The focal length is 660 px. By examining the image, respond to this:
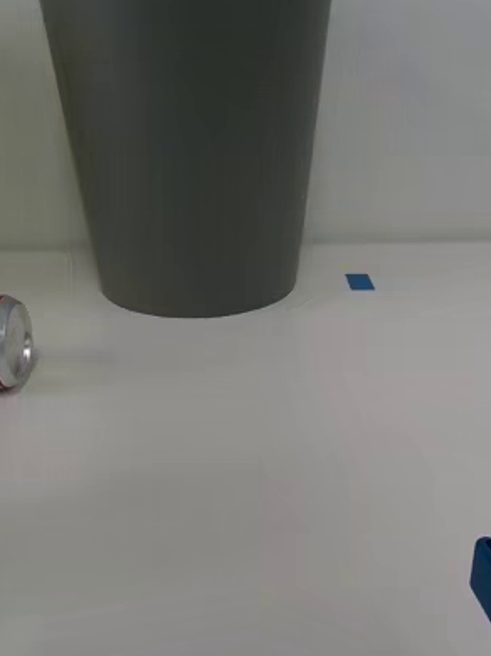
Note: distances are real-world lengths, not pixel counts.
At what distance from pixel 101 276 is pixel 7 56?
21.3cm

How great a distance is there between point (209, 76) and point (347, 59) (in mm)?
221

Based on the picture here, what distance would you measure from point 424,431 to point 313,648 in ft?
0.500

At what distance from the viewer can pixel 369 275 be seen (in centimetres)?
55.7

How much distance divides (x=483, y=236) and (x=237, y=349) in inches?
13.42

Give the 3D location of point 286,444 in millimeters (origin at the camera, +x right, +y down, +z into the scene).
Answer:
(21, 59, 327)

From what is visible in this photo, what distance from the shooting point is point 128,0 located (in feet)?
1.235

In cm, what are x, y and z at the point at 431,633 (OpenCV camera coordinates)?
(6.4, 10.6, 22.2)

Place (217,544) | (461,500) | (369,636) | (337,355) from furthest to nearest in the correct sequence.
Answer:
(337,355)
(461,500)
(217,544)
(369,636)

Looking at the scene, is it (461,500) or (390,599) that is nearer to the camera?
(390,599)

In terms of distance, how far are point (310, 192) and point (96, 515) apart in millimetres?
419

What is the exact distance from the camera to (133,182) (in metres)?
0.432

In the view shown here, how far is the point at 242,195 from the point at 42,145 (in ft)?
0.791

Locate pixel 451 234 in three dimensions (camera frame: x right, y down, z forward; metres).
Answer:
(0.199, -0.089, 0.649)

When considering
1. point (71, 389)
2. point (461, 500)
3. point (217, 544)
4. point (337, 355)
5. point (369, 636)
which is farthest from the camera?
point (337, 355)

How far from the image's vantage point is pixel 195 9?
1.238 ft

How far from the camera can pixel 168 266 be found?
1.493ft

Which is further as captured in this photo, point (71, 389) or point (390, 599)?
point (71, 389)

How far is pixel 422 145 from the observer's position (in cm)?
61.1

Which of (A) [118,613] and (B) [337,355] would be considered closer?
(A) [118,613]

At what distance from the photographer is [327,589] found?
240mm

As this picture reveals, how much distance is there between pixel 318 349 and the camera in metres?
0.428

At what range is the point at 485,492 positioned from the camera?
11.54 inches
